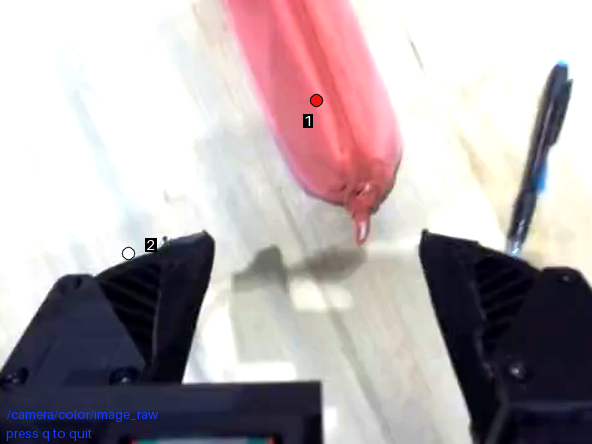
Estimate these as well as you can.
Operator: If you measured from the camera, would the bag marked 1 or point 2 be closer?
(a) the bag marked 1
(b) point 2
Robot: a
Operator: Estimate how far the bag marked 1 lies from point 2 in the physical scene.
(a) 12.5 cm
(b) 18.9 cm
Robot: b
